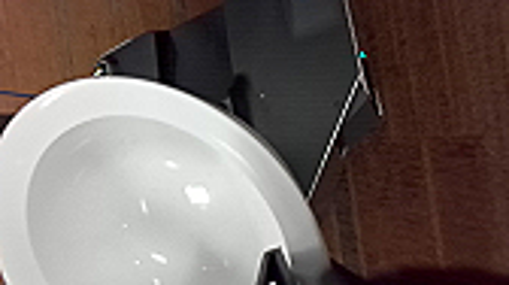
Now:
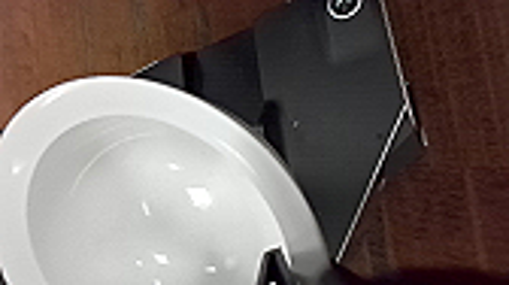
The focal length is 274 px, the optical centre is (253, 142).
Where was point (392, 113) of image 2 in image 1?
[347, 83]
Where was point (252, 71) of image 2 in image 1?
[223, 47]
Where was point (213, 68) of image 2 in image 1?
[186, 46]
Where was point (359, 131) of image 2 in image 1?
[318, 101]
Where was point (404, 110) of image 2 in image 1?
[358, 80]
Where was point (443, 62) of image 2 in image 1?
[404, 40]
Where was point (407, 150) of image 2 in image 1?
[362, 117]
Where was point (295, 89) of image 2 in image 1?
[261, 63]
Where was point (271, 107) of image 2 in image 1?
[239, 81]
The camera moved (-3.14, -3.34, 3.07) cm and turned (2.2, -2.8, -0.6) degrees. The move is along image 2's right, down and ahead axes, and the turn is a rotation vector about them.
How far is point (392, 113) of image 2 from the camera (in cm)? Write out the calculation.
Same point in image 1: (347, 83)
Lens distortion: small
With the camera's turn undone = (347, 83) rotated by (-2.2, 2.8, 0.6) degrees = (362, 94)
Shift in x = 362 - 392 = -30 px
Pixels from centre = 362 - 253 = 109 px
Depth = (focal length * move right - pixels from centre * move ahead) / shift = (274 * (-3.14) - 109 * 3.07) / (-30) = (-860.36 - 334.63) / (-30) = -1194.99 / (-30) = 39.8 cm
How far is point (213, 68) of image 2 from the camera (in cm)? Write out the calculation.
Same point in image 1: (186, 46)
Lens distortion: small
With the camera's turn undone = (186, 46) rotated by (-2.2, 2.8, 0.6) degrees = (202, 58)
Shift in x = 202 - 213 = -11 px
Pixels from centre = 202 - 253 = -51 px
Depth = (focal length * move right - pixels from centre * move ahead) / shift = (274 * (-3.14) - (-51) * 3.07) / (-11) = (-860.36 - (-156.57)) / (-11) = -703.79 / (-11) = 64.0 cm
